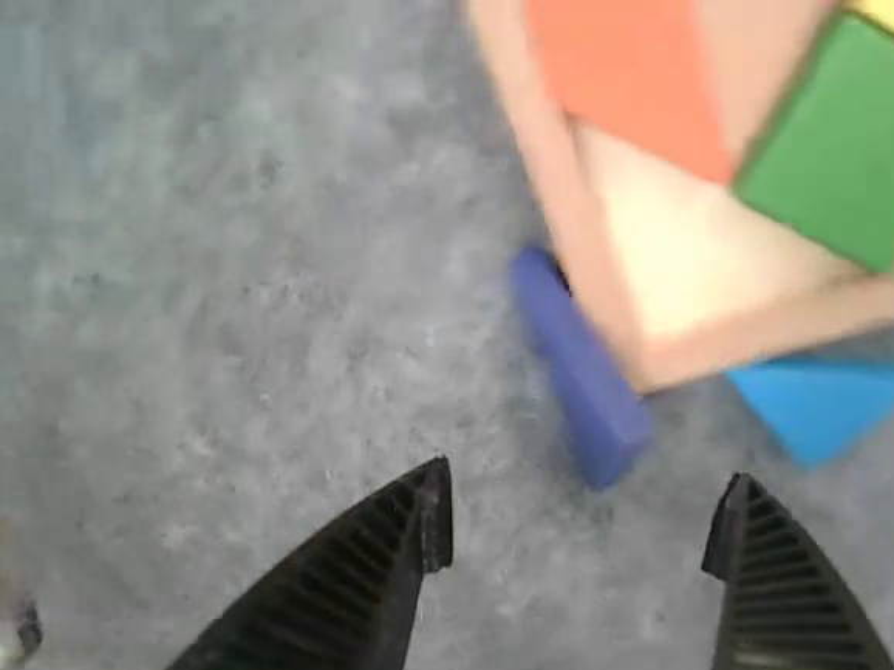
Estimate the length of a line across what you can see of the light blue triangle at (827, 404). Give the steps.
True span ≈ 2.4 cm
Edge pixels: (825, 461), (829, 360)
Span in pixels = sqrt((829 - 825)^2 + (461 - 360)^2) = 101 px
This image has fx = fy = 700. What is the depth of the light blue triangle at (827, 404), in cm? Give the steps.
Depth = focal length * true span / span in pixels = 700 * 2.4 / 101 = 16.6 cm
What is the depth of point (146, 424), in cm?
17.5
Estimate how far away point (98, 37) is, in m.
0.13
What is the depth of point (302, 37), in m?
0.13
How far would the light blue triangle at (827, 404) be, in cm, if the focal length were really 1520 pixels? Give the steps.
Depth = focal length * true span / span in pixels = 1520 * 2.4 / 101 = 36.1 cm
